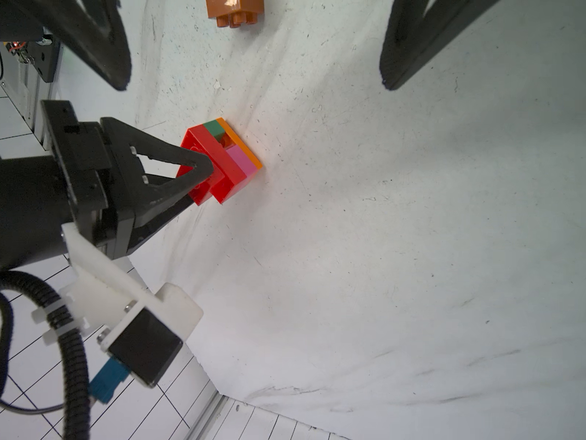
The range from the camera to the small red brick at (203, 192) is 20.5 centimetres.
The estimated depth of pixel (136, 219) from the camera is 13.7 centimetres.
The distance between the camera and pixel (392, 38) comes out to 9.5 centimetres.
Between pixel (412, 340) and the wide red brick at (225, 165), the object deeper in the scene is pixel (412, 340).
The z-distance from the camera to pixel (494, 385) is 25.2 centimetres.
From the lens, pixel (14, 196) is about 10.3 centimetres away.
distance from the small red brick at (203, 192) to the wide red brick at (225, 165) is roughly 3.1 centimetres
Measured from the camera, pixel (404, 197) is 20.9 centimetres away.
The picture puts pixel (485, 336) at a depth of 23.3 centimetres.
